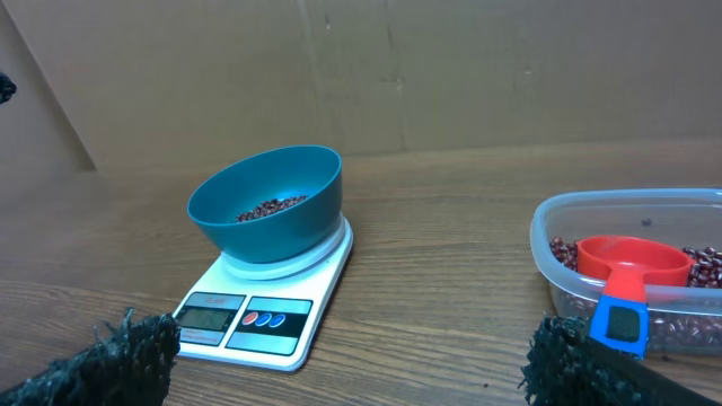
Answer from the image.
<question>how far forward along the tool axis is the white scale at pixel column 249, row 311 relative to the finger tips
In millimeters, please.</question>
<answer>around 198 mm</answer>
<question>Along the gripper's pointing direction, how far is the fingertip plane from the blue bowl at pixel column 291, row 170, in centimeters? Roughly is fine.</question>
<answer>around 37 cm</answer>
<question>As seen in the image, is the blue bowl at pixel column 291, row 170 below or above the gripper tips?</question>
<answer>above</answer>
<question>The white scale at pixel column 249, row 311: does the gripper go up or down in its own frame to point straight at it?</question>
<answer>down</answer>
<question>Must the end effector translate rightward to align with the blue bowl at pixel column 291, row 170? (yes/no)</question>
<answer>no</answer>
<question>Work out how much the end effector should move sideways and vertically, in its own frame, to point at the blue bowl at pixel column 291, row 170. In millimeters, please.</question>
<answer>87 mm left and 87 mm down</answer>
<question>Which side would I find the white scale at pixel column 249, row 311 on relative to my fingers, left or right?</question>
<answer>left</answer>
